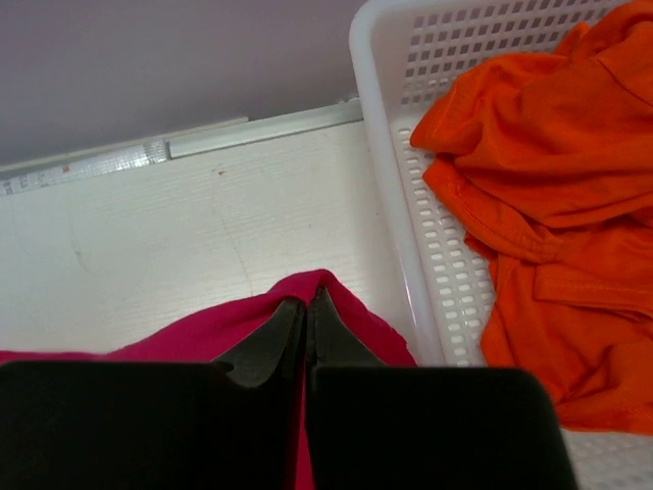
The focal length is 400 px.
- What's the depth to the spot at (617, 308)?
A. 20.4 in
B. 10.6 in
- B. 10.6 in
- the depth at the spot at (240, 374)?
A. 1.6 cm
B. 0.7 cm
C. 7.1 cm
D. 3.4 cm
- C. 7.1 cm
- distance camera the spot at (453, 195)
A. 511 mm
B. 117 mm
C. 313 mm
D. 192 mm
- C. 313 mm
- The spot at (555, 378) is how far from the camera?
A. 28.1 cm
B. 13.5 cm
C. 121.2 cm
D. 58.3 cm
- A. 28.1 cm
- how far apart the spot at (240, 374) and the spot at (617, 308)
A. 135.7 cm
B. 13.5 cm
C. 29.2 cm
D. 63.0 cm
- C. 29.2 cm
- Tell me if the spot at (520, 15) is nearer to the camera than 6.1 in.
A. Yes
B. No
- B. No
